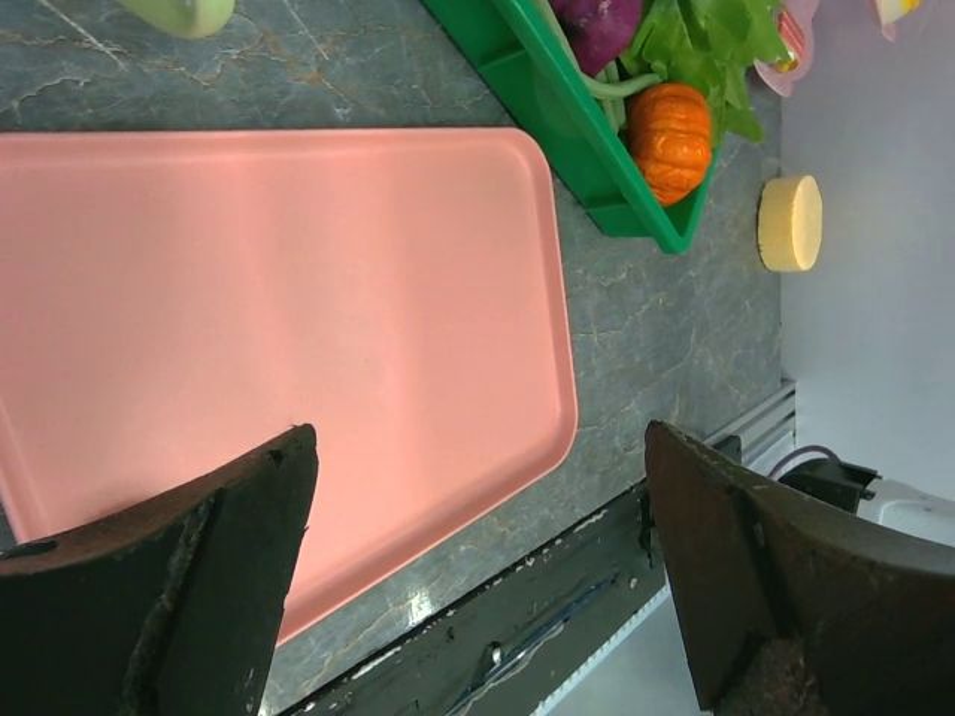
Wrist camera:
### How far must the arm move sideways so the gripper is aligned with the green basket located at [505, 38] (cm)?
1.3 centimeters to the right, more or less.

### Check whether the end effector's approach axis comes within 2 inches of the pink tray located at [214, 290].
no

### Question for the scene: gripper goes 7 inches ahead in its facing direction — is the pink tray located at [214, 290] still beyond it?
no

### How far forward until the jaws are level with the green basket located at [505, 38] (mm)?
The green basket located at [505, 38] is 242 millimeters ahead.

